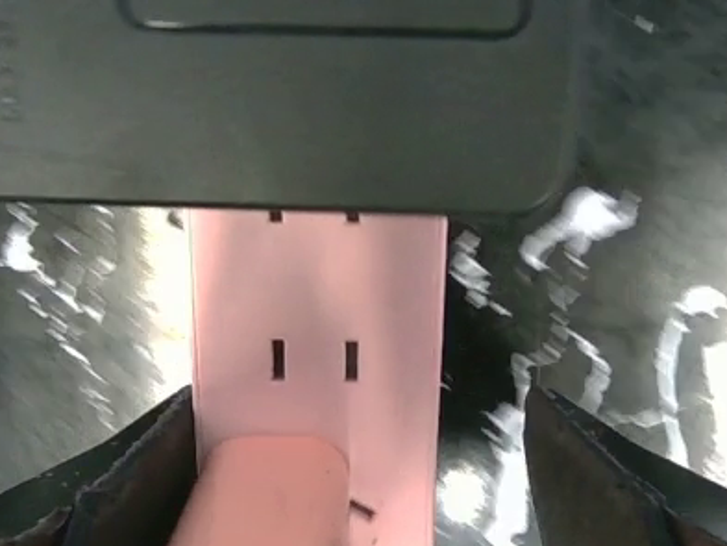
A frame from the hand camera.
The picture puts the spot at 681,315 at a depth of fifteen centimetres.
The spot at 620,393 lies at roughly fifteen centimetres from the camera.
The spot at 143,254 lies at roughly fifteen centimetres from the camera.
As the crow flies, the spot at 681,315 to the spot at 143,254 is eleven centimetres.
Looking at the spot at 300,378 and the spot at 670,147, the one further back is the spot at 670,147.
